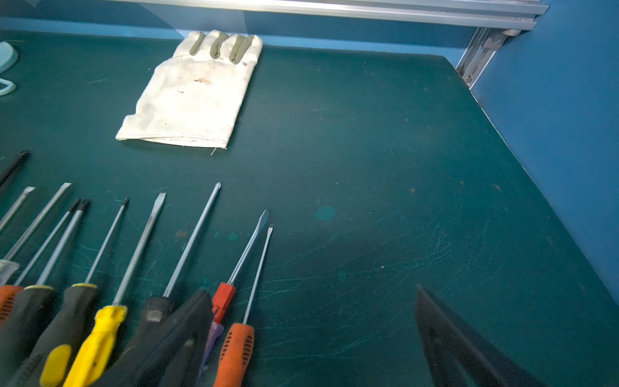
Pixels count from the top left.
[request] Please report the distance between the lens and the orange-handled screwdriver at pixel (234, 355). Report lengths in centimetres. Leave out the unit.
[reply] 13.5
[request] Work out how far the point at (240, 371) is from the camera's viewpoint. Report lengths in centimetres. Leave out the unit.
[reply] 13.3
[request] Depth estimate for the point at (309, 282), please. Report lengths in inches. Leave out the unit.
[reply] 7.0
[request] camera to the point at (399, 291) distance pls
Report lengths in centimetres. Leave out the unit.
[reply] 17.9
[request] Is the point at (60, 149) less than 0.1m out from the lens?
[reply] No
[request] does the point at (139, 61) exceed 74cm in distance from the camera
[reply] No
